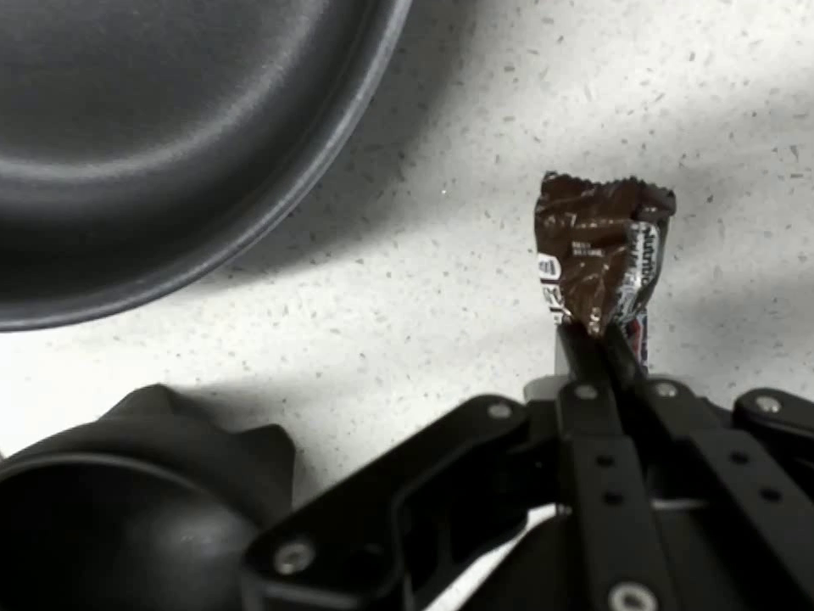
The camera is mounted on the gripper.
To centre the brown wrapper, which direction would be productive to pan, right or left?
right

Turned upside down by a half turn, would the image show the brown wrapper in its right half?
no

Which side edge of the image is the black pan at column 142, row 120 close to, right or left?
left

